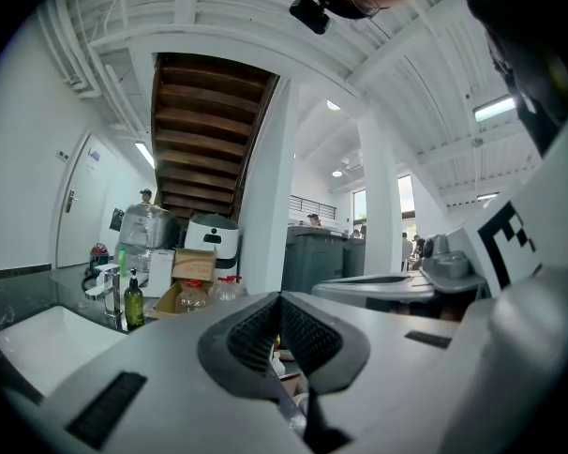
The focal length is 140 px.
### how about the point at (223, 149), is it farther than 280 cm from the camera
no

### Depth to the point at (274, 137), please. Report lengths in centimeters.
around 107.7 cm

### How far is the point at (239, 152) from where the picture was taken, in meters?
around 1.637 m

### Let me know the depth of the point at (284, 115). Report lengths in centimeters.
around 91.6 cm

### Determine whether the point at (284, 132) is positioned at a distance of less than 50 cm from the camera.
no

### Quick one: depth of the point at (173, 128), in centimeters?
around 127.3 cm

